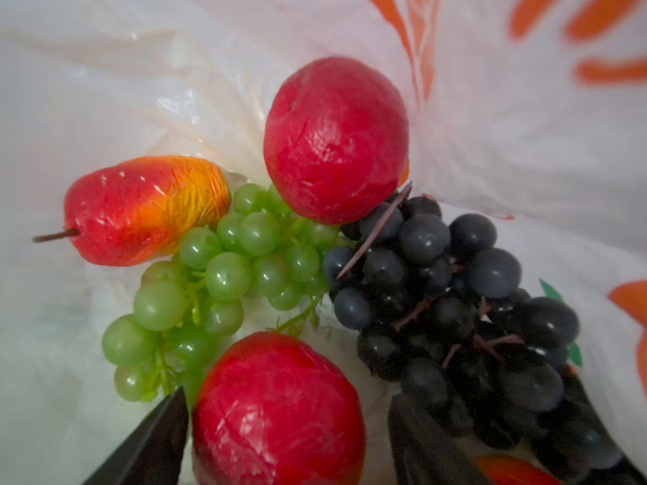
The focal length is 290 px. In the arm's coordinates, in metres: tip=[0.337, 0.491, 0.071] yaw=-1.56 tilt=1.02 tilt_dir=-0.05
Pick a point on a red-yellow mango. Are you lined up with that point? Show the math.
Red-yellow mango: pixel (145, 209)
Where the gripper would land, going straight down: (290, 412)
Error right in the image ≈ -0.061 m
Error up in the image ≈ 0.067 m
Image right, in the arm's axes = (cos(yaw), sin(yaw)) = (cos(-1.56), sin(-1.56)) = (0.011, -1.000)
Image up, in the arm's axes = (-sin(yaw), cos(yaw)) = (1.000, 0.011)
Move = error right × image right + error up × image up = -0.061 × (0.011, -1.000) + 0.067 × (1.000, 0.011) = (0.066, 0.062) m
New position = tip + move = (0.337, 0.491) + (0.066, 0.062) = (0.403, 0.553) m
Distance to move = √(0.066² + 0.062²) = 0.091 m
Lined up (within 0.02 m)? 0.091 ≥ 0.02, so no
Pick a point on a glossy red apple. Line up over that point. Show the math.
Glossy red apple: pixel (277, 437)
Where the gripper would land, going straight down: (290, 412)
Error right in the image ≈ -0.006 m
Error up in the image ≈ -0.007 m
Image right, in the arm's axes = (cos(yaw), sin(yaw)) = (cos(-1.56), sin(-1.56)) = (0.011, -1.000)
Image up, in the arm's axes = (-sin(yaw), cos(yaw)) = (1.000, 0.011)
Move = error right × image right + error up × image up = -0.006 × (0.011, -1.000) + (-0.007) × (1.000, 0.011) = (-0.007, 0.006) m
New position = tip + move = (0.337, 0.491) + (-0.007, 0.006) = (0.330, 0.497) m
Distance to move = √((-0.007)² + 0.006²) = 0.009 m
Lined up already (within 0.02 m)? 0.009 < 0.02, so yes
